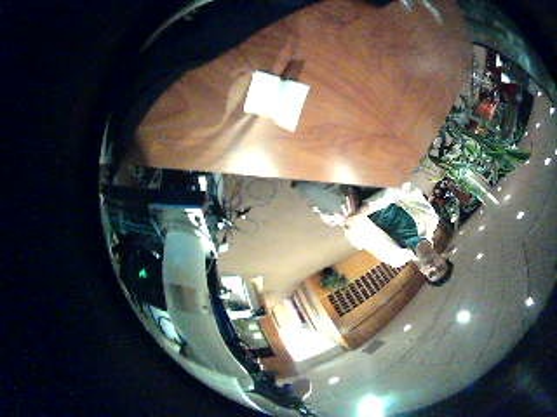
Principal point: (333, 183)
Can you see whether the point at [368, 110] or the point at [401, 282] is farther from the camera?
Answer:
point at [401, 282]
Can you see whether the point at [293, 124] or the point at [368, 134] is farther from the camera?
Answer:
point at [368, 134]
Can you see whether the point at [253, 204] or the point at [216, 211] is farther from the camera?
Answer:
point at [253, 204]
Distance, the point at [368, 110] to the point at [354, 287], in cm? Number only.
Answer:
517.6
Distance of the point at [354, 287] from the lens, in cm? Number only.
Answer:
372.9
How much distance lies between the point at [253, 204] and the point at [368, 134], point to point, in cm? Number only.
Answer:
118.9
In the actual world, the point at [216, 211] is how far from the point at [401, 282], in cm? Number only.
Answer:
610.0
